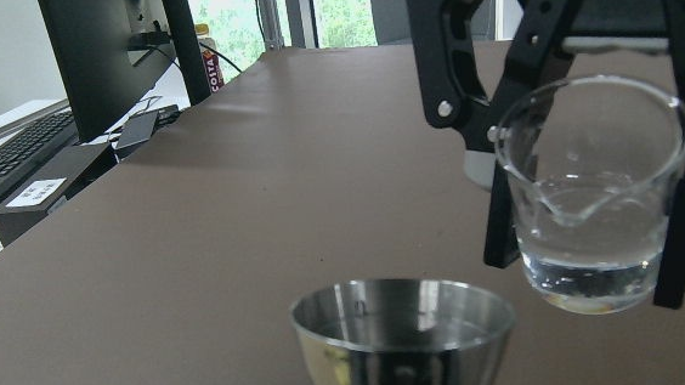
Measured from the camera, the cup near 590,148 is 15 centimeters away.
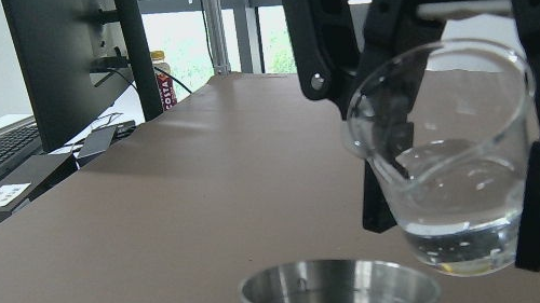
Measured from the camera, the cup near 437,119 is 14 centimeters away.
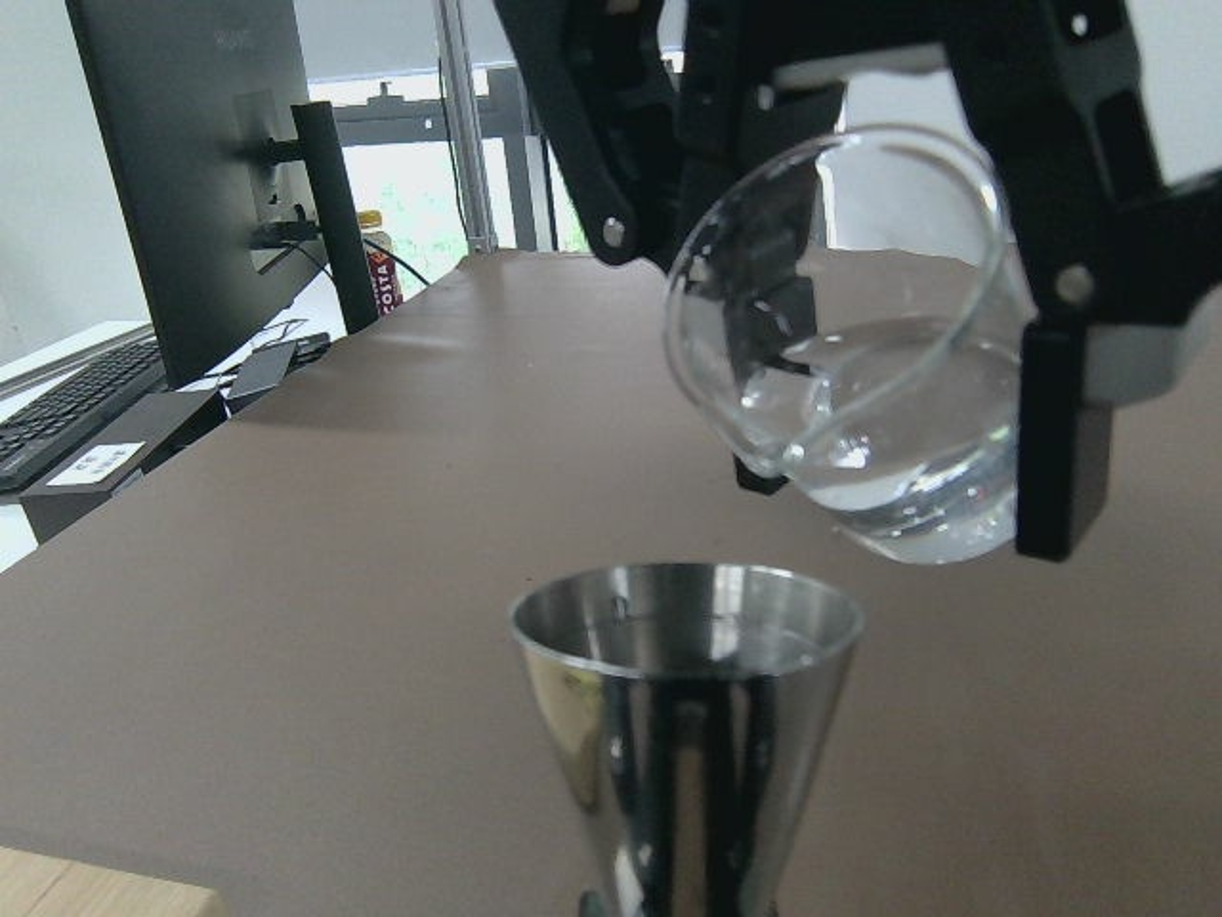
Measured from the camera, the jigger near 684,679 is 10 centimeters away.
